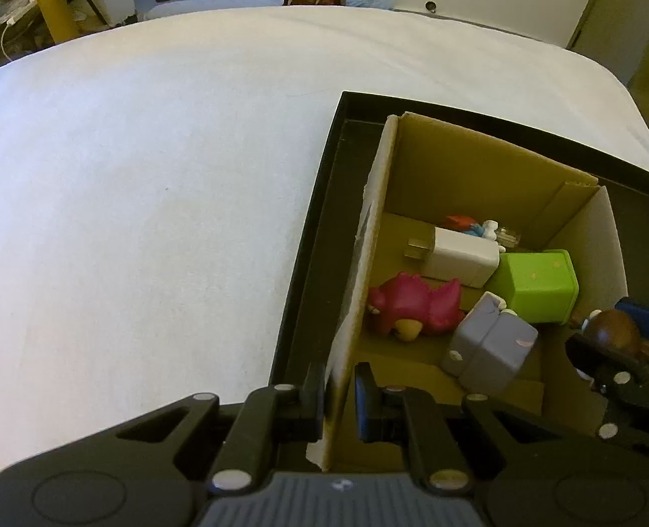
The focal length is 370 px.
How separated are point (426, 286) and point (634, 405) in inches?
5.35

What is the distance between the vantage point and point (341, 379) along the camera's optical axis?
12.5 cm

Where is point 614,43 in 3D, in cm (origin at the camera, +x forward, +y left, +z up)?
(83.4, -100.0, 80.3)

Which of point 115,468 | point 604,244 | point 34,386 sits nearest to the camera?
point 115,468

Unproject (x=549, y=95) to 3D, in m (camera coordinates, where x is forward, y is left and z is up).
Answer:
(0.366, -0.275, 0.213)

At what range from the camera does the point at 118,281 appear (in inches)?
10.00

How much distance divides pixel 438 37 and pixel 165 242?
419mm

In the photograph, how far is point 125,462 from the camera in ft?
0.189

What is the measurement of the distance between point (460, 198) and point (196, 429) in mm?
208

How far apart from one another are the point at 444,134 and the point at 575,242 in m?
0.111

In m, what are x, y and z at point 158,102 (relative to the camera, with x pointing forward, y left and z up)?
(0.351, 0.181, 0.176)

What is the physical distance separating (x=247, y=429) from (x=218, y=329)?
0.170 m

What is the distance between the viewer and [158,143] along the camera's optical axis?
12.60 inches

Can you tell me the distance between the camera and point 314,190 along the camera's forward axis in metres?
0.264

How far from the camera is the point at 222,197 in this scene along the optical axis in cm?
28.8

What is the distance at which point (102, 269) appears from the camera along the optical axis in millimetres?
259

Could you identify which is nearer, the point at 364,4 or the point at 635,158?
the point at 635,158

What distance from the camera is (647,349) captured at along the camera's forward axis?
0.114 metres

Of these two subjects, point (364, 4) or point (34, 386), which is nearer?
point (34, 386)

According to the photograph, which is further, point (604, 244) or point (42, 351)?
point (42, 351)

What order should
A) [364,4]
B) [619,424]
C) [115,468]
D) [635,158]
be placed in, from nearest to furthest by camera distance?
1. [115,468]
2. [619,424]
3. [635,158]
4. [364,4]

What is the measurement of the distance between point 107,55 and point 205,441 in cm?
56.9

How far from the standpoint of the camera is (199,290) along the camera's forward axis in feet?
0.822
